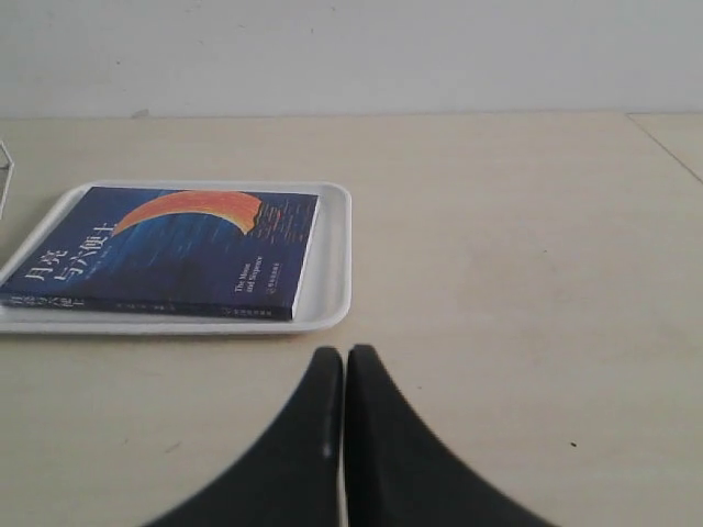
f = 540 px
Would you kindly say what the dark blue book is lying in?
A shallow white tray

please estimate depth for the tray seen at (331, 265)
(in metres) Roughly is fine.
0.43

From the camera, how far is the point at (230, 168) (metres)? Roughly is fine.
0.56

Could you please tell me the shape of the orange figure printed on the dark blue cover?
A curved crescent

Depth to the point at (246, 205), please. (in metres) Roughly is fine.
0.47

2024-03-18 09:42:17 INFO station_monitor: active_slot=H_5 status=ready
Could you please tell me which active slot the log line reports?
H_5

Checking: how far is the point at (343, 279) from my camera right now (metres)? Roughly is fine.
0.41

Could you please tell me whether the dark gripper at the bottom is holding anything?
No, it looks empty

